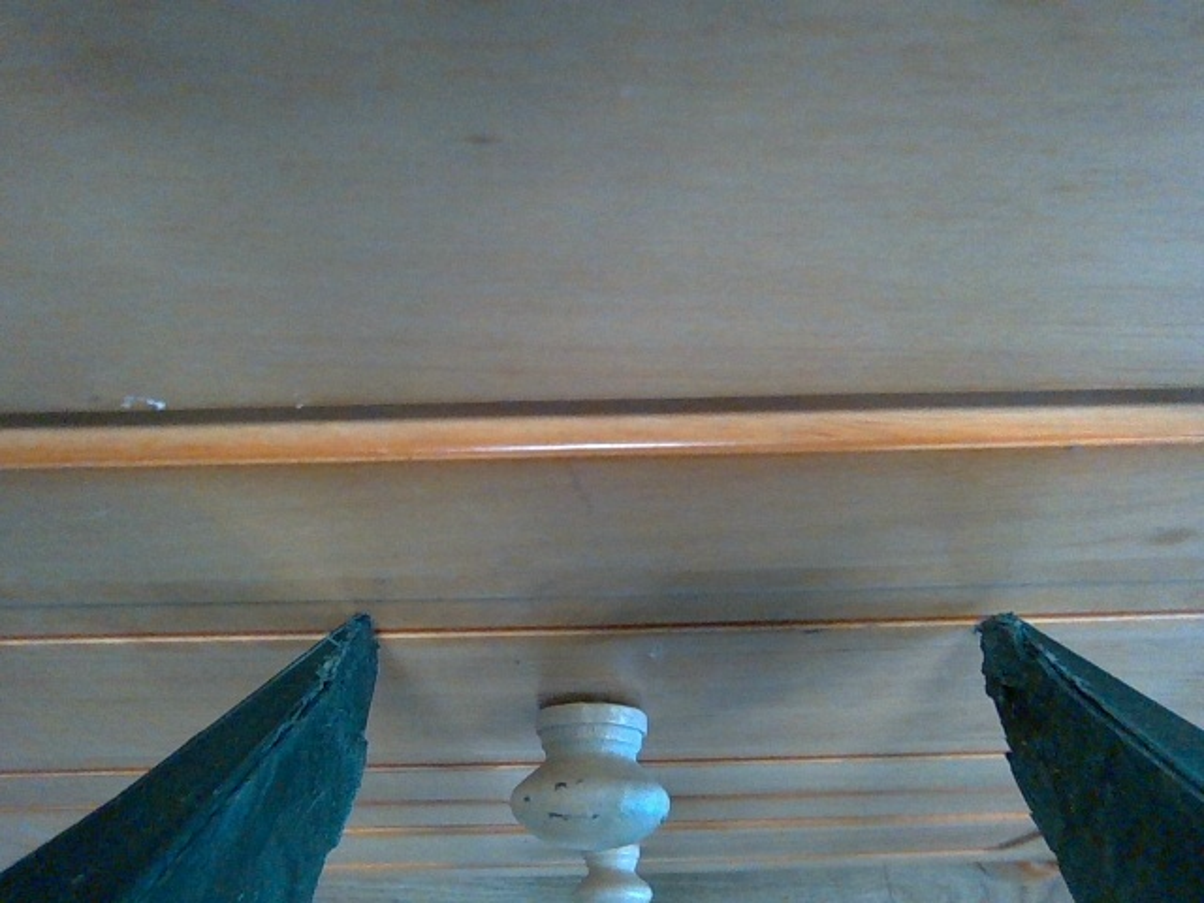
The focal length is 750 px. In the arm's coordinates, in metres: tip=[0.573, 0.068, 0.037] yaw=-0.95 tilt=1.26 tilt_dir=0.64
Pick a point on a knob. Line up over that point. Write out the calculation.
Knob: pixel (589, 792)
Where the gripper would land: (662, 628)
Error right in the image ≈ -0.012 m
Error up in the image ≈ -0.013 m
Image right, in the arm's axes = (cos(yaw), sin(yaw)) = (cos(-0.95), sin(-0.95)) = (0.582, -0.813)
Image up, in the arm's axes = (-sin(yaw), cos(yaw)) = (0.813, 0.582)
Move = error right * image right + error up * image up = -0.012 * (0.582, -0.813) + (-0.013) * (0.813, 0.582) = (-0.018, 0.002) m
New position = tip + move = (0.573, 0.068) + (-0.018, 0.002) = (0.555, 0.070) m
Distance to move = sqrt((-0.018)^2 + 0.002^2) = 0.018 m
Lined up before moving (within 0.02 m)? 0.018 < 0.02, so yes
